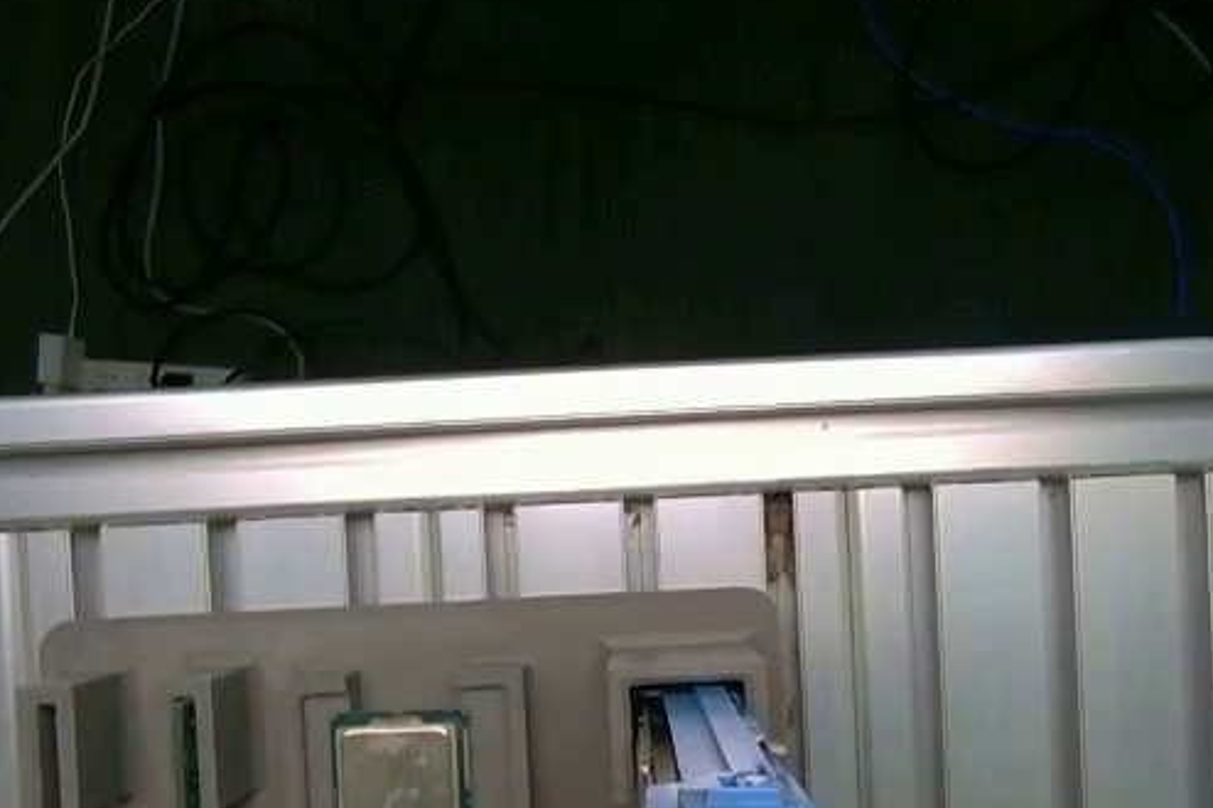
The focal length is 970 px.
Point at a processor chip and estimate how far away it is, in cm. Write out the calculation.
Location: (403, 796)
Edge pixels: (336, 783), (464, 779)
Size in the image = √((464 - 336)² + (783 - 779)²) = 128 px
Actual size ≈ 3.4 cm
Depth = focal length · actual size / size in the image = 970 · 3.4 / 128 = 25.8 cm
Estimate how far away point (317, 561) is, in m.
0.277
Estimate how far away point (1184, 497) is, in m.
0.279
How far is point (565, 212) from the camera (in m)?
1.102
